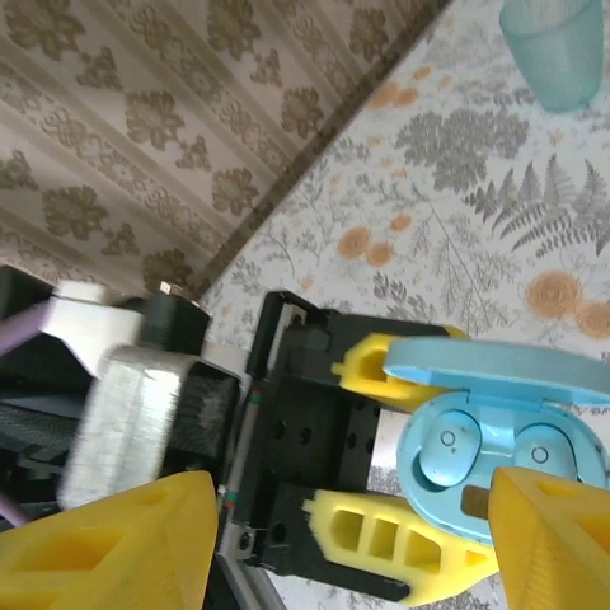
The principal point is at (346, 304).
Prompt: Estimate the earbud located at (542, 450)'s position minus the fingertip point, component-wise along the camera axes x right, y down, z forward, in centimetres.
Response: (5.0, 0.2, 3.5)

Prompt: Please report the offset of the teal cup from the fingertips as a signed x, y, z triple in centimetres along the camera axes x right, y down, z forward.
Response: (15.9, -24.3, 28.7)

